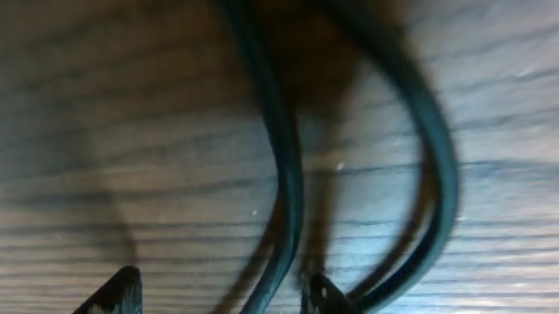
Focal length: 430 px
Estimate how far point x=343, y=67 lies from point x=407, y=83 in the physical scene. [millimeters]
10mm
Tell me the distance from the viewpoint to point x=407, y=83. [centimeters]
6.5cm
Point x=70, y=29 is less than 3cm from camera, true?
no
